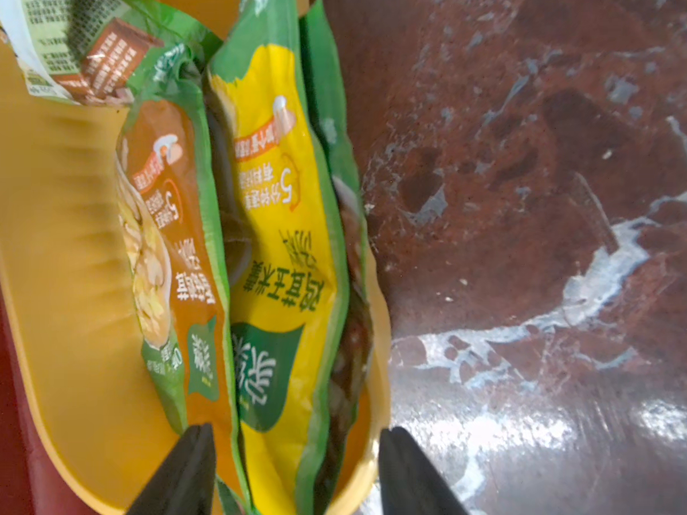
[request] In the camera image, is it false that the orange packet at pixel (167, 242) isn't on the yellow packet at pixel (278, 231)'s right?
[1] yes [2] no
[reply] [2] no
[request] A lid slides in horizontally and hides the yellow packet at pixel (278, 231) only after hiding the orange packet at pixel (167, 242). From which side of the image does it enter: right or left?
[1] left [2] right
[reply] [1] left
